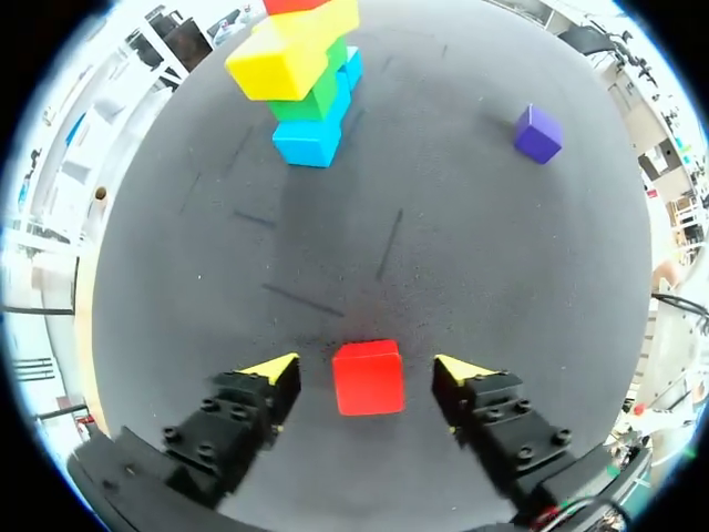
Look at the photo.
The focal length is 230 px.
<question>Which one is deeper in the image, the loose red cube located at (368, 377) or the spot at (213, 428)? Reply in plain English.</question>
<answer>The loose red cube located at (368, 377) is more distant.</answer>
<question>Compute the depth of the spot at (327, 382) in camera coordinates. Reply in plain English.</question>
<answer>Around 123 mm.</answer>
<question>the depth at the spot at (443, 140)? Reply in plain English.</question>
<answer>Estimated at 136 mm.</answer>
<question>What distance separates the spot at (279, 119) from the camera? Reply in plain English.</question>
<answer>Maybe 108 mm.</answer>
<question>What's the camera's distance to the spot at (483, 201)? Reply in plain English.</question>
<answer>I'd estimate 130 mm.</answer>
<question>How far away does the spot at (259, 330) sit from the point where this was shot? Reply in plain English.</question>
<answer>Approximately 128 mm.</answer>
<question>What's the camera's distance to the spot at (390, 229)? Reply in plain English.</question>
<answer>That's 130 mm.</answer>
